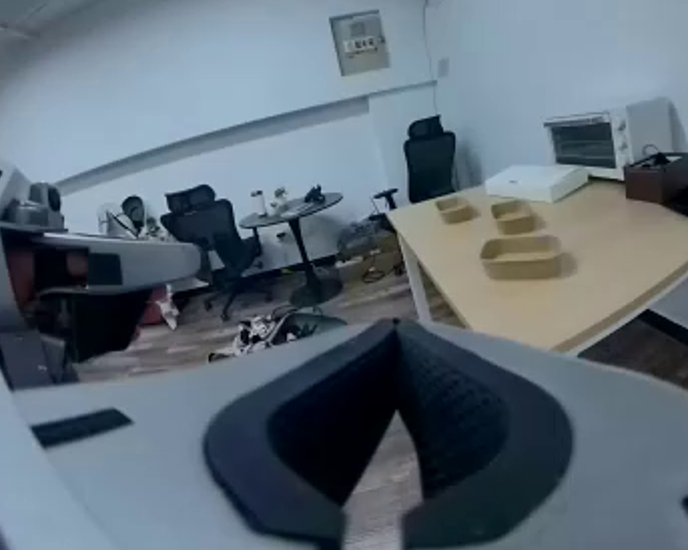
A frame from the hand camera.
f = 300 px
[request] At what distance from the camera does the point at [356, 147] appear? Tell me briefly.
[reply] It's about 2.56 m away.
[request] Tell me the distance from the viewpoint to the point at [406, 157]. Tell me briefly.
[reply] Maybe 2.42 m.
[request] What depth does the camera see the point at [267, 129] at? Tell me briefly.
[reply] Maybe 2.45 m.
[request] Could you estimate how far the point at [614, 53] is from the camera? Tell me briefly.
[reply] I'd say 0.64 m.
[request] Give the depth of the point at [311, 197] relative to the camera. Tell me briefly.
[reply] Roughly 2.32 m from the viewpoint.
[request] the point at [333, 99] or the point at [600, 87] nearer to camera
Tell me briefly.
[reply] The point at [600, 87].
